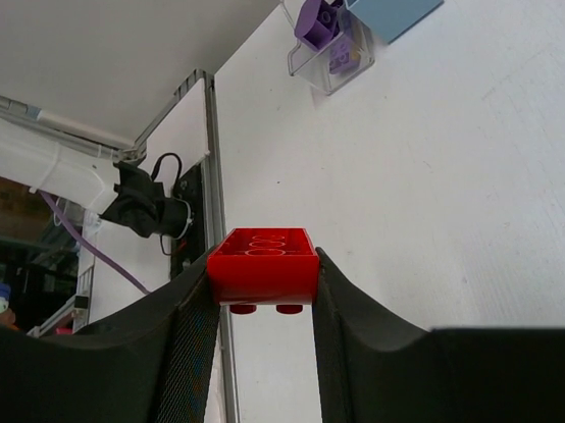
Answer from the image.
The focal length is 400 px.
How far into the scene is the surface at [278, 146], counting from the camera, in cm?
55.2 cm
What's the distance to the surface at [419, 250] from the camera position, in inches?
14.1 in
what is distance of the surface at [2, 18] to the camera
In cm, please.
66.7 cm
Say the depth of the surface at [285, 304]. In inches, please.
4.9 in
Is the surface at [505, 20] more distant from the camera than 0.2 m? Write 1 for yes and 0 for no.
1
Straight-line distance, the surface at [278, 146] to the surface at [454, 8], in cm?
26.2 cm
